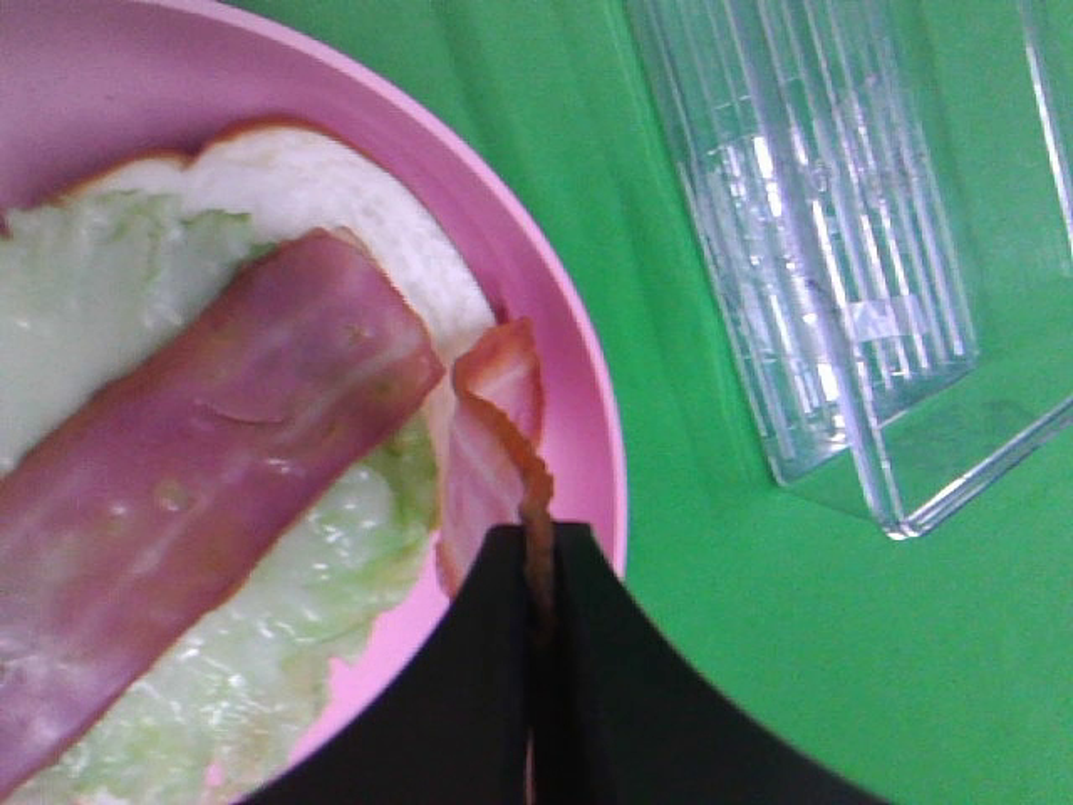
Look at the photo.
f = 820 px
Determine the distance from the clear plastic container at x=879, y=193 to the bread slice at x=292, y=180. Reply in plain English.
Roughly 22.2 cm in a straight line.
